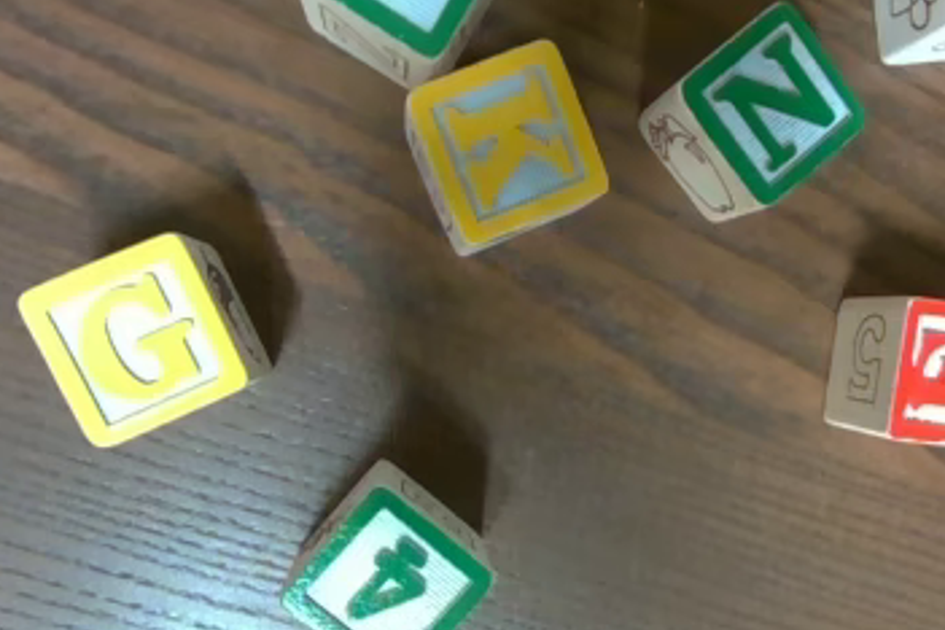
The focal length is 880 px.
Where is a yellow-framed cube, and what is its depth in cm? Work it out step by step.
Position in the image: (141, 324)
Edges: (107, 256), (182, 417)
Size in pixels = sqrt((182 - 107)**2 + (417 - 256)**2) = 178 px
Actual size ~ 3.1 cm
Distance from the camera = focal length * actual size / size in pixels = 880 * 3.1 / 178 = 15.3 cm
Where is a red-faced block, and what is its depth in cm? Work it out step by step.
Position in the image: (924, 351)
Edges: (916, 443), (936, 301)
Size in pixels = sqrt((936 - 916)**2 + (443 - 301)**2) = 143 px
Actual size ~ 3.0 cm
Distance from the camera = focal length * actual size / size in pixels = 880 * 3.0 / 143 = 18.5 cm
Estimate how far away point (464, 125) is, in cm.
16.0
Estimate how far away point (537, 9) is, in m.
0.19
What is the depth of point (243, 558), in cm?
19.1
